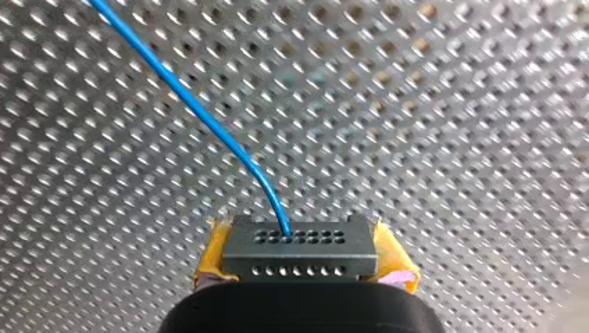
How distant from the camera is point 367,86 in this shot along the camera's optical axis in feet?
0.858

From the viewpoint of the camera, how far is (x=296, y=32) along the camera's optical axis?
243 mm

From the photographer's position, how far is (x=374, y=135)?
28.3 cm

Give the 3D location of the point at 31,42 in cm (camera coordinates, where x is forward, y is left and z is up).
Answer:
(25.2, 16.0, 8.2)

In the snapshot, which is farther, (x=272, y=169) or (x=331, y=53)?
(x=272, y=169)

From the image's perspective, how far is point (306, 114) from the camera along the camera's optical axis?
0.900 ft

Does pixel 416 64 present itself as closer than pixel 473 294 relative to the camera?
Yes

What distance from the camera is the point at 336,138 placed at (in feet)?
0.931

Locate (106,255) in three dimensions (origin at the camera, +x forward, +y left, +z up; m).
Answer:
(0.364, 0.165, -0.068)

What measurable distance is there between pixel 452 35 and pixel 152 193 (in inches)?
9.20

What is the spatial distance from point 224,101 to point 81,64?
0.089 metres

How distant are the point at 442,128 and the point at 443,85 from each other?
31mm

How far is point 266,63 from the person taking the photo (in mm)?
256

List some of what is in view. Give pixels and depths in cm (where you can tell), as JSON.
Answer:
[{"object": "connector", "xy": [302, 258], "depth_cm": 11.1}, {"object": "blue cable", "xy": [209, 118]}]

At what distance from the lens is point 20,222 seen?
0.343 meters

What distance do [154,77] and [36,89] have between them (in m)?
0.079

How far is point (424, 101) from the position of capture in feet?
0.872

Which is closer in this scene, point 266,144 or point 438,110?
point 438,110
